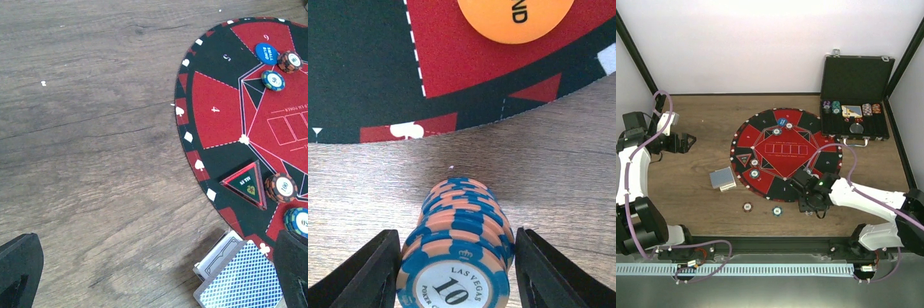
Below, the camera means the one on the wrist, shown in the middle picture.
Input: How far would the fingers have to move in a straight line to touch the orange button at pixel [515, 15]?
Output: 9.2 cm.
